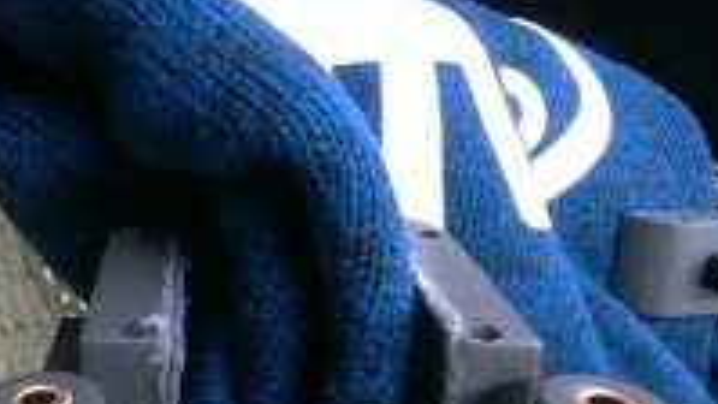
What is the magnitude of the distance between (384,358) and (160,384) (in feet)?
0.079

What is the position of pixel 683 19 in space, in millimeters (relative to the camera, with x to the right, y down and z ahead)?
(506, -290, 1382)

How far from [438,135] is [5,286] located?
234 mm

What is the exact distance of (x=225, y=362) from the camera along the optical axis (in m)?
0.091

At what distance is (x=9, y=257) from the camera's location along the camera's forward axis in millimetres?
325

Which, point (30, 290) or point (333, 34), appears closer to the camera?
point (333, 34)

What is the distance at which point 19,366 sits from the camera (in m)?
0.293

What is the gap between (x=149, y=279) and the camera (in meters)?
0.085

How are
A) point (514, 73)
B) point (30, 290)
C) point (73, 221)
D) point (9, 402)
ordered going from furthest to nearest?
point (30, 290)
point (514, 73)
point (73, 221)
point (9, 402)

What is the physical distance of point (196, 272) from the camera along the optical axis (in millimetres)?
100

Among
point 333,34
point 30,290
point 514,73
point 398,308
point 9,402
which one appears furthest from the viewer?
point 30,290

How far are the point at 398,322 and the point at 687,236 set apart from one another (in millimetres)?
134

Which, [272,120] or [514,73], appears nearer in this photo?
[272,120]

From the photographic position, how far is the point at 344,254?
8.4 cm

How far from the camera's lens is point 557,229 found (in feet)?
0.673

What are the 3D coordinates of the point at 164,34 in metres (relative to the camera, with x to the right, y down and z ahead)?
(-0.021, -0.018, 0.082)

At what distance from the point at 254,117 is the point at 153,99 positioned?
1.1 centimetres

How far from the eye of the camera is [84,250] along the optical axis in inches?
4.47

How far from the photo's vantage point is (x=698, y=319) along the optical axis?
0.219 metres

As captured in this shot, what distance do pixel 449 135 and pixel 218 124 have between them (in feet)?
0.262

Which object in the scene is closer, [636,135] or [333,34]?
[333,34]

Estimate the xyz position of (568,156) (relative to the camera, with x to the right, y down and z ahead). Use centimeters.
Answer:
(4.9, -1.1, 20.4)

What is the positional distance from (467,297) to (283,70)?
0.031m
